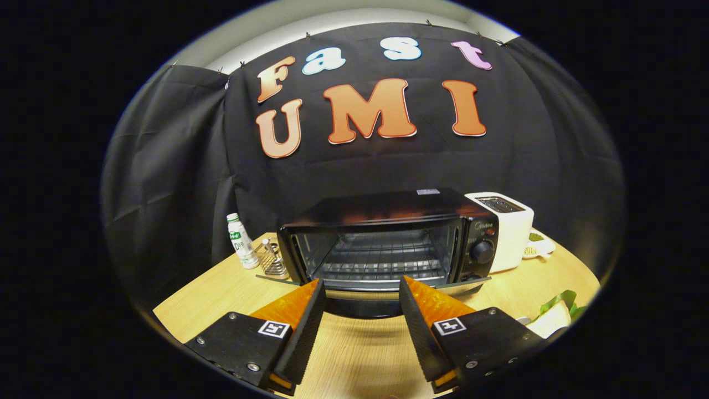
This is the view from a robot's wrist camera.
Prompt: I need to know if the black toaster oven at column 388, row 210 is closer than 11 centimeters to the camera. (yes/no)
Response: no

Prompt: Check whether the spot at column 236, row 256 lies at a greater depth than the wooden table at column 221, row 288. (yes/no)
Response: yes

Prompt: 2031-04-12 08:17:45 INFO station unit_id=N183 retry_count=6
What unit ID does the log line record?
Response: The log line records the unit ID N183.

Prompt: hey which is further back, the spot at column 273, row 276 or the white pop-up toaster at column 512, row 221
Response: the spot at column 273, row 276

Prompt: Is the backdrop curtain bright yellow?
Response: No, the backdrop curtain is black.

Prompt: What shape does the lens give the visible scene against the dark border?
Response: The fisheye lens makes the scene look rounded, with curved edges.

Prompt: Straight-line distance, the wooden table at column 221, row 288 to the black toaster oven at column 388, row 210? (Unit: cm)
Response: 49.2 centimeters

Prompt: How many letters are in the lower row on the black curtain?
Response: There are three letters in the lower row.

